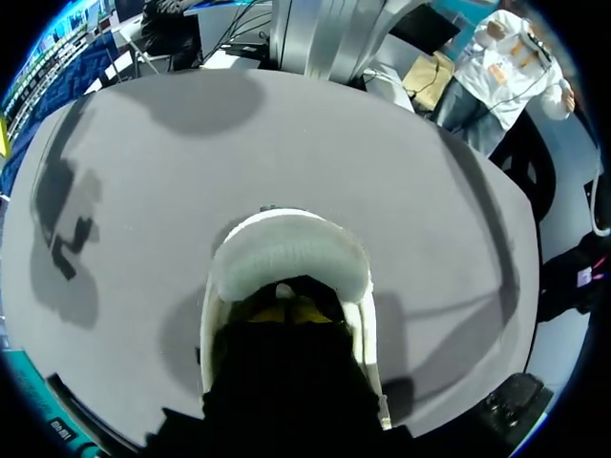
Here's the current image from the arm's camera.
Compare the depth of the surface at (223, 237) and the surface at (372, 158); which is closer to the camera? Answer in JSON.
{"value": "surface at (223, 237)"}
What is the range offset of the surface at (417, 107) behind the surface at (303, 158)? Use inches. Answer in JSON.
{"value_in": 35.8}
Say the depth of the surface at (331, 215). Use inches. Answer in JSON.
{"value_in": 7.1}
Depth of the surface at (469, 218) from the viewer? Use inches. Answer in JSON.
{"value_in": 8.7}
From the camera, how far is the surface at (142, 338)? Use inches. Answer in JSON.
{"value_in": 4.8}
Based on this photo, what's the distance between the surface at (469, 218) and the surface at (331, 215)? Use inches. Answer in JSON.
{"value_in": 8.9}
